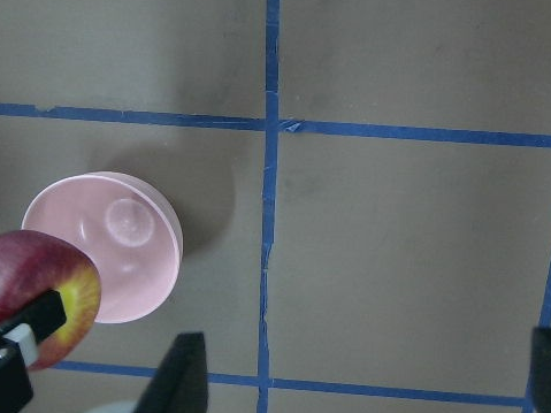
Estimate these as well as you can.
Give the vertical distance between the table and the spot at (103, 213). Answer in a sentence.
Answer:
Measured up from the table, the spot at (103, 213) is at 0.0cm.
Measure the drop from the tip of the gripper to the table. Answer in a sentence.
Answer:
The fingertips are 26.3cm off the table.
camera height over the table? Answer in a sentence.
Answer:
The camera is 40.3cm above the table.
